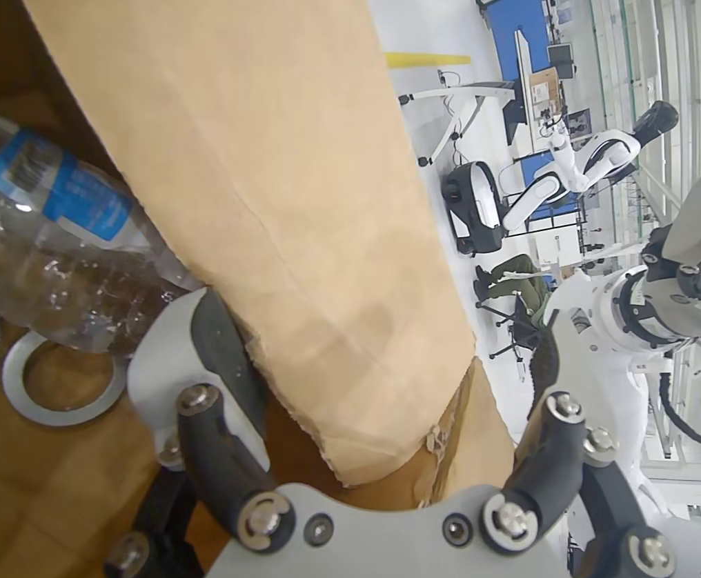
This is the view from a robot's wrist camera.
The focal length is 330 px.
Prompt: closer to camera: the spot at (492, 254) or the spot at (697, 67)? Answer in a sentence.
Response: The spot at (492, 254) sits closer.

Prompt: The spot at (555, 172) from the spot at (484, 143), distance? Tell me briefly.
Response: Estimated: 5.6 ft.

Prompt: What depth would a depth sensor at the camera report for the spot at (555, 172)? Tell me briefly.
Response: About 7.0 ft from the camera.

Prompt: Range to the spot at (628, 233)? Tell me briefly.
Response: Around 23.7 ft.

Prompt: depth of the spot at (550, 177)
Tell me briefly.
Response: 7.0 ft from the camera.

